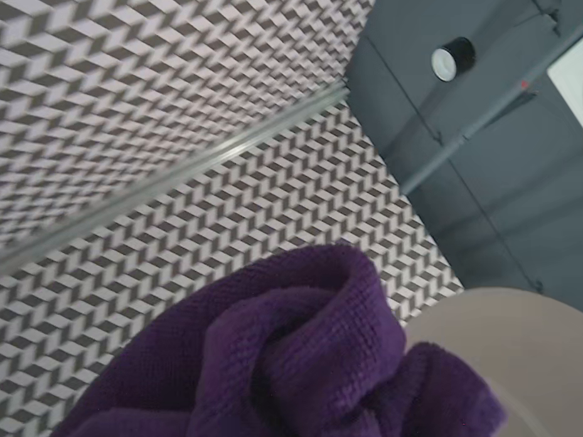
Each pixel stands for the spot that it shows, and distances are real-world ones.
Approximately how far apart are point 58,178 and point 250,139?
1.137 feet

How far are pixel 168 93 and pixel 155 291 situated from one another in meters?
0.36

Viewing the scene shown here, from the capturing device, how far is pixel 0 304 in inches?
29.33

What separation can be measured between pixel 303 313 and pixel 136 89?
0.52 meters

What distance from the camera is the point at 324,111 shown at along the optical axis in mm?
862

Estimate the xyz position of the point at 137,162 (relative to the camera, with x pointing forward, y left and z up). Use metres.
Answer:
(0.720, 0.262, 0.091)

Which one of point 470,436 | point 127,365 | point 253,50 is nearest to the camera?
point 470,436

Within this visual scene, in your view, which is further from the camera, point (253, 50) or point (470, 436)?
point (253, 50)

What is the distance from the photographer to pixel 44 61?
417 mm

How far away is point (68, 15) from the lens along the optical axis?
0.38 m

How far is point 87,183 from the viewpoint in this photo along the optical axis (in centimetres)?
69.2

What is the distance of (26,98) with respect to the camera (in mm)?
447

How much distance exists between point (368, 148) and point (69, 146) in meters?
0.55

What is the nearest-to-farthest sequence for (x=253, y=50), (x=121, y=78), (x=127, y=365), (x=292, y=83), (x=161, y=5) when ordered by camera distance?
(x=127, y=365)
(x=161, y=5)
(x=121, y=78)
(x=253, y=50)
(x=292, y=83)

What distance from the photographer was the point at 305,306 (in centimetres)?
8.8

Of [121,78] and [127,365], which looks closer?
[127,365]

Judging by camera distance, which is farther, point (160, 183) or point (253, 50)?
point (160, 183)

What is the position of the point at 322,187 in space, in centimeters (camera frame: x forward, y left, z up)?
(84.3, -6.4, 6.1)

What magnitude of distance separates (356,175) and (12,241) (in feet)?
2.05

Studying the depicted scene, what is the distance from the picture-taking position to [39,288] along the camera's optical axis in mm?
760

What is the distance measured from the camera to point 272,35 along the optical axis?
1.958ft

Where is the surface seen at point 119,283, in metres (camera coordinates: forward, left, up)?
(0.782, 0.310, -0.108)

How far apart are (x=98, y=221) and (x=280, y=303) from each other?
786 mm
